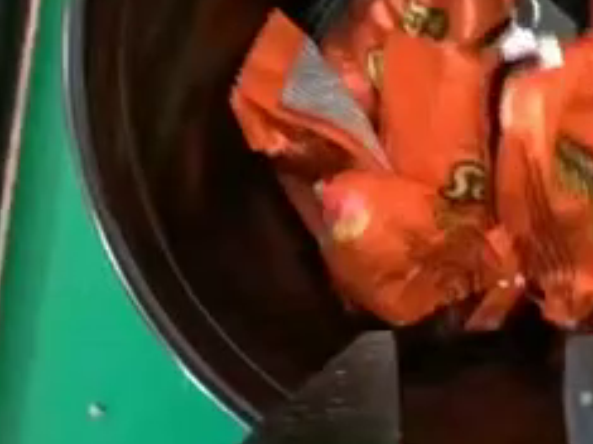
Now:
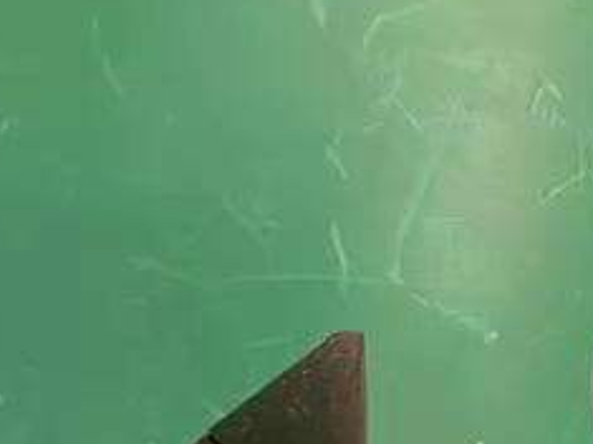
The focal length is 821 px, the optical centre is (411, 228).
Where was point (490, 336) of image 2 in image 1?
out of view
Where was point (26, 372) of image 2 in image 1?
out of view
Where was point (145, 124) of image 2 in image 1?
out of view
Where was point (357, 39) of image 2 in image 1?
out of view
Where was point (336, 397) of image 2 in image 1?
on the gripper
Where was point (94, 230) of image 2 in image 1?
out of view
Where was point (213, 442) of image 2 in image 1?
on the gripper
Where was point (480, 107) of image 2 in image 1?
out of view
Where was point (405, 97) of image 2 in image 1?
out of view
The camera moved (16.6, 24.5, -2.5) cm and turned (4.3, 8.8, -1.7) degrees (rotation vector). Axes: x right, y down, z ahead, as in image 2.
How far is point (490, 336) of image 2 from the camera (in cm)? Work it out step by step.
In image 1: out of view, so can't triangulate
Depth by eye ≈ 28.8 cm
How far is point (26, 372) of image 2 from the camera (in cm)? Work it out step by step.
In image 1: out of view, so can't triangulate
Depth by eye ≈ 27.0 cm
